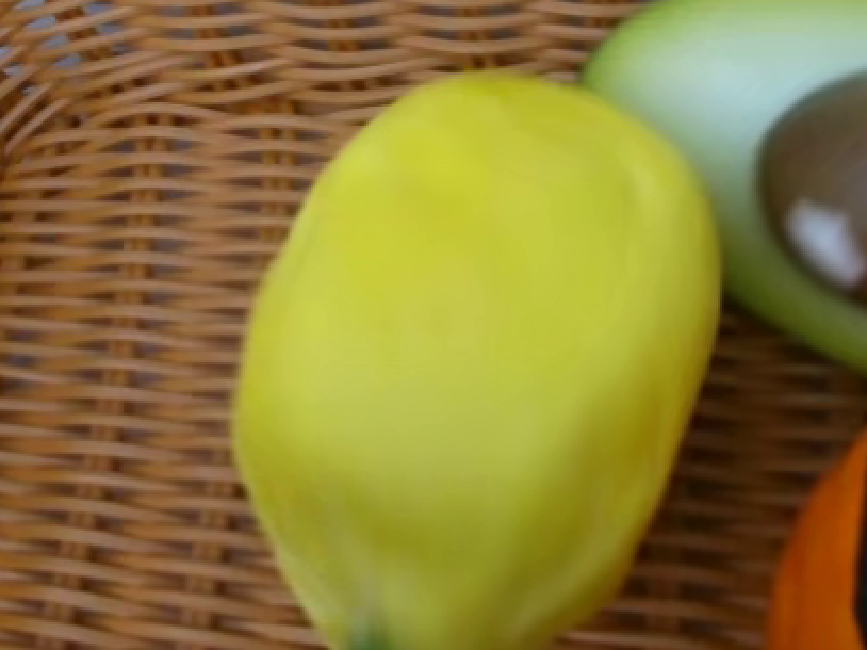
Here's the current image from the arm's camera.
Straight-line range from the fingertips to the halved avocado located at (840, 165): 9 cm.
